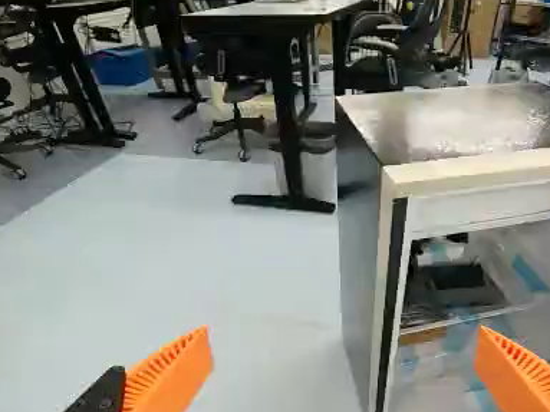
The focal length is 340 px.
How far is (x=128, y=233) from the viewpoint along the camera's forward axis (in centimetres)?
187.8

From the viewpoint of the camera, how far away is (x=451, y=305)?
0.674m

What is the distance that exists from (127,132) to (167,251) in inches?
68.98

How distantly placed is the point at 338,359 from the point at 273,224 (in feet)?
2.810

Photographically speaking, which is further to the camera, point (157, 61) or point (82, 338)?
point (157, 61)

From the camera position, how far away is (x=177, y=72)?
4.000 meters

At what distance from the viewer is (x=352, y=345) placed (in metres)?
0.900

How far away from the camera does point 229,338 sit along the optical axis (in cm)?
119.7

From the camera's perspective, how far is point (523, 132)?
1.588 feet

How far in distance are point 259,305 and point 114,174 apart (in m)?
1.659

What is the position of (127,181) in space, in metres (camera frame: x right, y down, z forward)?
(-0.899, -0.132, 2.421)

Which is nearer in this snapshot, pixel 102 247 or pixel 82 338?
pixel 82 338

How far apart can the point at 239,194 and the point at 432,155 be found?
1.690 meters

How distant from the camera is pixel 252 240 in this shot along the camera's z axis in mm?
1677

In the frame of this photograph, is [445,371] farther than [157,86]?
No

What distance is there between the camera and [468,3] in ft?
12.796

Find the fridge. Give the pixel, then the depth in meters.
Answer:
(491, 121), 0.533 meters

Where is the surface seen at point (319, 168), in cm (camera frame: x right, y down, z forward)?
(22.5, -18.1, 173.3)
